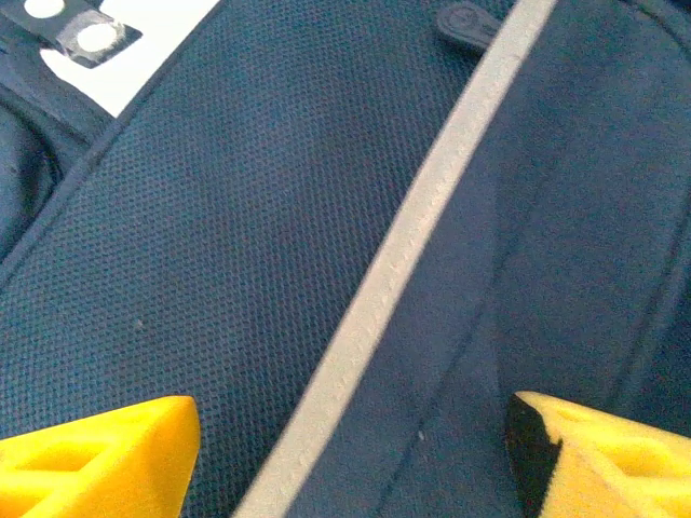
(1) Which of the spot at pixel (44, 100) and the spot at pixel (634, 162) is at the front, depth-wise?
Solution: the spot at pixel (634, 162)
(2) Which of the two, the spot at pixel (487, 432) or the spot at pixel (215, 158), is further from the camera?
Solution: the spot at pixel (215, 158)
(3) In terms of depth, which comes first from the camera: the spot at pixel (281, 416) or the spot at pixel (314, 42)?
Solution: the spot at pixel (281, 416)
(4) What's the depth to the spot at pixel (634, 103) in inches?
Solution: 4.5 inches
